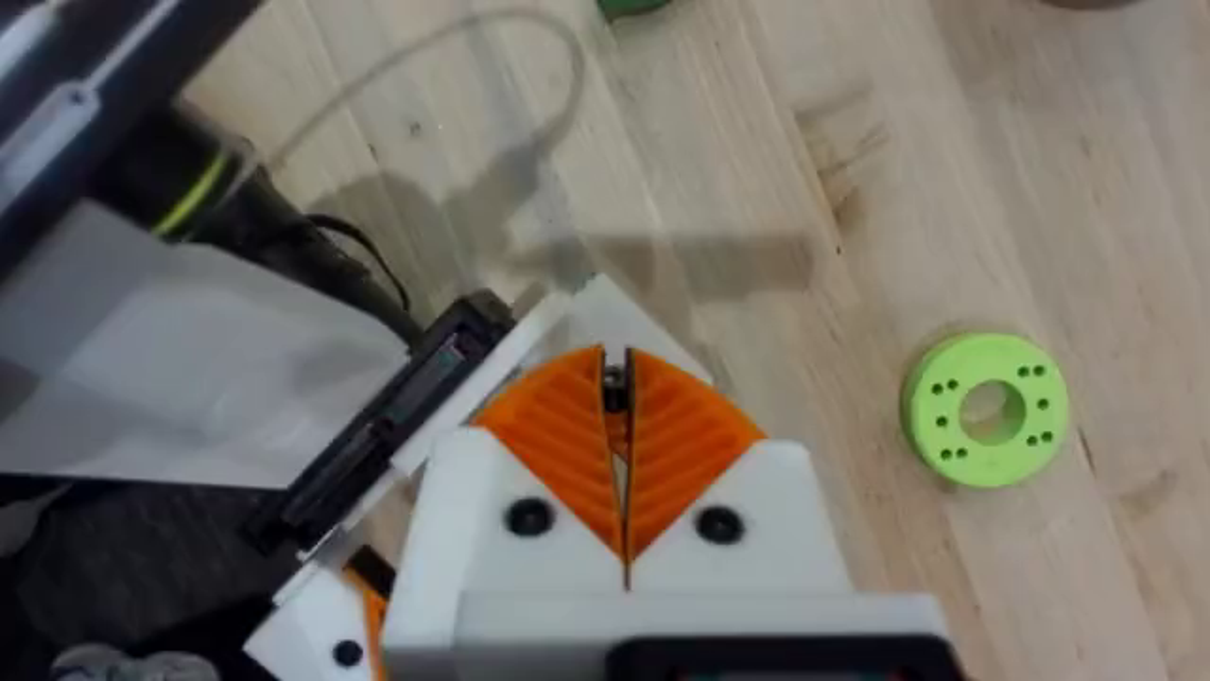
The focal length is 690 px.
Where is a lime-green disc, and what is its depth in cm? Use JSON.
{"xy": [985, 443], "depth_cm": 39.1}
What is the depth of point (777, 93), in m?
0.39
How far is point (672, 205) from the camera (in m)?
0.39
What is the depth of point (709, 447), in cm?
15.4
